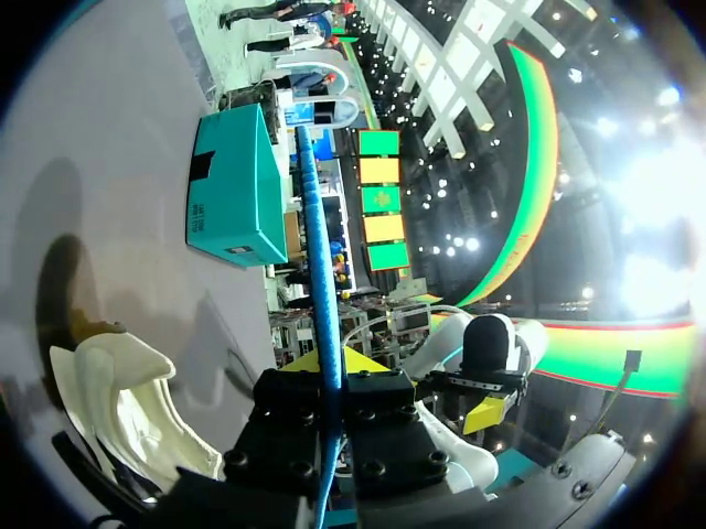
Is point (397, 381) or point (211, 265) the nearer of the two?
point (397, 381)

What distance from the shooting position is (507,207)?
12.584 feet

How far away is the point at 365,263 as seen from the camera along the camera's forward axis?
279.57 inches

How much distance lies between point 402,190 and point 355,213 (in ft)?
6.17

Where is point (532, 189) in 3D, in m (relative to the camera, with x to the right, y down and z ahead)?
(3.004, -1.202, 2.707)

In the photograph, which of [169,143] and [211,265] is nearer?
[169,143]

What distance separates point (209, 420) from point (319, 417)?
1.254ft

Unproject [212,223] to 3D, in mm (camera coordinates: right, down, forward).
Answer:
(-228, -70, 352)

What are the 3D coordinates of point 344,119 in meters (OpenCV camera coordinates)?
(-0.011, -4.104, 5.740)

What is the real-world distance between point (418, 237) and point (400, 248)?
67.9 cm

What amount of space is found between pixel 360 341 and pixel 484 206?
428.7 centimetres

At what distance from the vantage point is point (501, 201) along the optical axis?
3999mm

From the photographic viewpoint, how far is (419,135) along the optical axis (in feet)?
20.60

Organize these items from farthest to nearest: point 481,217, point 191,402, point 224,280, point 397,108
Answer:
point 397,108, point 481,217, point 224,280, point 191,402

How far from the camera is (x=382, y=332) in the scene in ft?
8.55

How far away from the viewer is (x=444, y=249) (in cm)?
627.8

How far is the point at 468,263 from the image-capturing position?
17.449 ft

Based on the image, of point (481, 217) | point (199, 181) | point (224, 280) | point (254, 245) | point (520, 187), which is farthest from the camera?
point (481, 217)

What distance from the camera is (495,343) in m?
0.23

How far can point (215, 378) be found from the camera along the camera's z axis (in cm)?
36.5

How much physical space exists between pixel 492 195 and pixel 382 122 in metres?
4.97

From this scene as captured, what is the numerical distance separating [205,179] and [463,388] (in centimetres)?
52.5

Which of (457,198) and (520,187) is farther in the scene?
(457,198)
